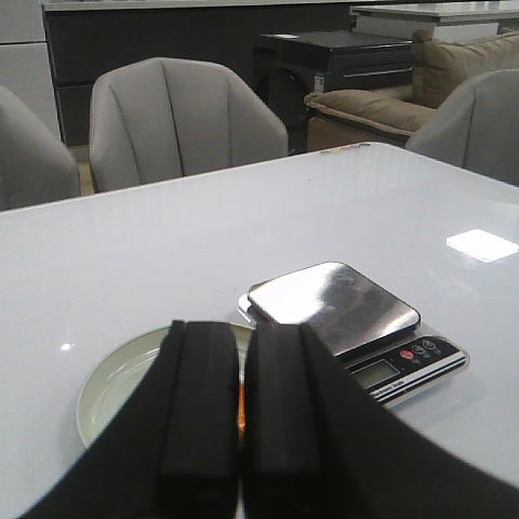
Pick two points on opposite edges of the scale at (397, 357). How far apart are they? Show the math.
Actual size ≈ 20.1 cm
Opposite edges: (274, 278), (440, 381)
Size in pixels = √((440 - 274)² + (381 - 278)²) = 195 px
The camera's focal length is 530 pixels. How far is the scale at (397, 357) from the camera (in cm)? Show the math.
Distance from the camera = focal length · actual size / size in pixels = 530 · 20.1 / 195 = 54.6 cm
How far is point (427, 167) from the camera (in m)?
1.050
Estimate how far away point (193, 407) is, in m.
0.085
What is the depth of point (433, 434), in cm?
44.8
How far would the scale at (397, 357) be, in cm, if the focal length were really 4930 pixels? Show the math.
Distance from the camera = focal length · actual size / size in pixels = 4930 · 20.1 / 195 = 508.2 cm
